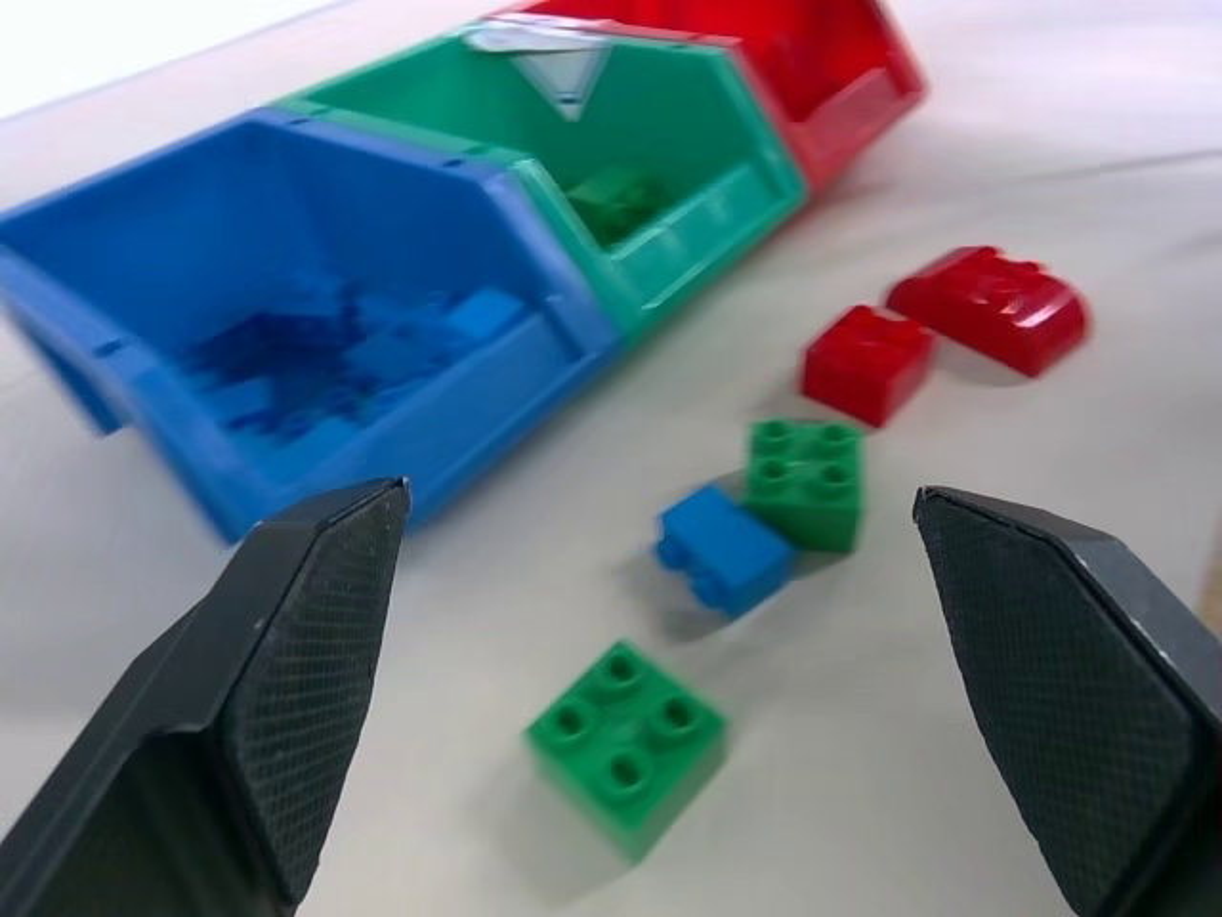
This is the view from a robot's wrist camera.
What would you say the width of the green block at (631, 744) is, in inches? Something like 1.3 in.
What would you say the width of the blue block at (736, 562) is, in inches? Something like 1.3 in.
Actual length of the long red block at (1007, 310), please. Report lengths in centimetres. I'd say 5.7 cm.
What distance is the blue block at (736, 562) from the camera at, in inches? That's 7.6 in.
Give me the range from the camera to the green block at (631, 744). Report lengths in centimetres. Approximately 15.6 cm.
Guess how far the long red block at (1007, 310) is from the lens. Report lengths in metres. Estimated at 0.249 m.
